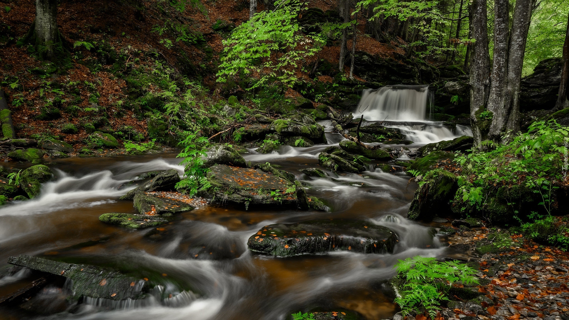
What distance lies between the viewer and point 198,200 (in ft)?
20.9

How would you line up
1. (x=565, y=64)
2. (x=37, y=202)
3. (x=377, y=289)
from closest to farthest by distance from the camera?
(x=377, y=289) → (x=37, y=202) → (x=565, y=64)

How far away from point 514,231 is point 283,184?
441cm

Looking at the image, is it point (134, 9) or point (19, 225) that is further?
point (134, 9)

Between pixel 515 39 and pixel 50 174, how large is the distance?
11.5 m

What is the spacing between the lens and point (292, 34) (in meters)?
7.43

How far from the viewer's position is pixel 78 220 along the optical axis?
5.33 m

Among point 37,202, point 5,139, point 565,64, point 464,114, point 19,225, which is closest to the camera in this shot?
point 19,225

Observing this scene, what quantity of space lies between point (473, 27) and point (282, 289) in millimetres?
8300

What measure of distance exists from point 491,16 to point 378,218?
24.9 m

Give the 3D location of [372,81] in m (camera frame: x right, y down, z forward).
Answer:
(6.78, -6.05, 21.14)

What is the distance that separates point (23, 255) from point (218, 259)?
98.6 inches

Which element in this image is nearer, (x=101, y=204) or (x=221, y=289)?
(x=221, y=289)

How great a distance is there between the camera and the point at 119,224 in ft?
16.4

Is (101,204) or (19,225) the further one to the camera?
(101,204)

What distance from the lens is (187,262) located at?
431 centimetres

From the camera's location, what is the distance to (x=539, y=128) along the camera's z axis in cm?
394

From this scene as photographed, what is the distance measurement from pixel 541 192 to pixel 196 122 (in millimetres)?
11553

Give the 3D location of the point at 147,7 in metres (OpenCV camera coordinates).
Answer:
(-8.99, -10.03, 18.05)

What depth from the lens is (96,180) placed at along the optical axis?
296 inches

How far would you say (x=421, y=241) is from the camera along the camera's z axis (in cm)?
487

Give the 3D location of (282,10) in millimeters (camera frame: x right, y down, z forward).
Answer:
(-49, -3502, 6406)

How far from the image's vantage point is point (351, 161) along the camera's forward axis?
9828mm
